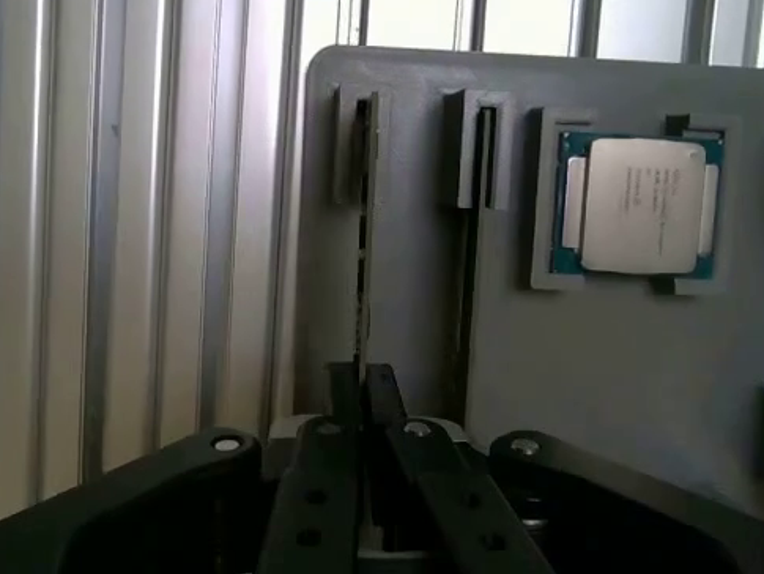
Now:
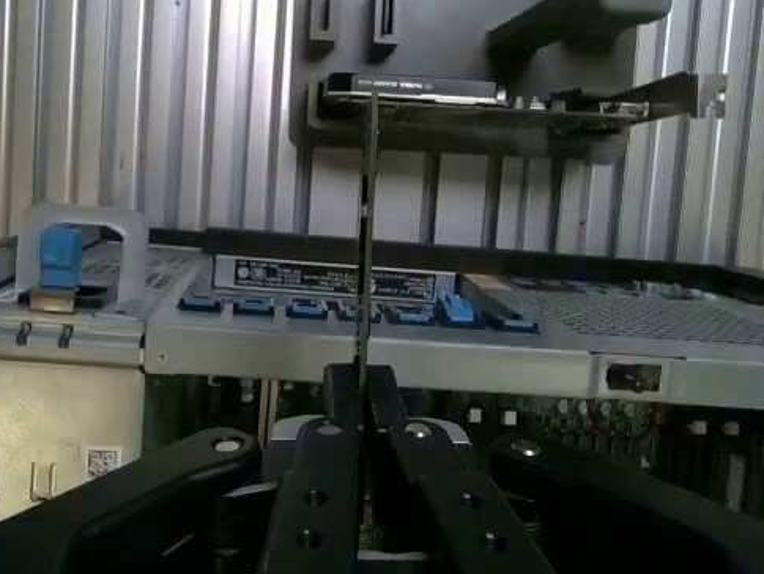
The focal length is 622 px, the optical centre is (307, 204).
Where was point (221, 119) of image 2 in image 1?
out of view
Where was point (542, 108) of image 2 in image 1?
out of view
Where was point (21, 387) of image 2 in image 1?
out of view
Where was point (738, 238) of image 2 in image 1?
out of view
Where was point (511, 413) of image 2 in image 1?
out of view
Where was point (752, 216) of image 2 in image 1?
out of view
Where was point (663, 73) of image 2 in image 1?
out of view
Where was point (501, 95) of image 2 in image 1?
out of view
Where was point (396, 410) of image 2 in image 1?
on the gripper
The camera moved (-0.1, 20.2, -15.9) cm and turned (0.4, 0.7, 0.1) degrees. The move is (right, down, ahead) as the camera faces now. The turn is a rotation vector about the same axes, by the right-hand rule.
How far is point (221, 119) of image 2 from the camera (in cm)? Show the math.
In image 1: out of view, so can't triangulate
Estimated depth ≈ 37.5 cm
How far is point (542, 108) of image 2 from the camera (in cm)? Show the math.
In image 1: out of view, so can't triangulate
Estimated depth ≈ 30.4 cm
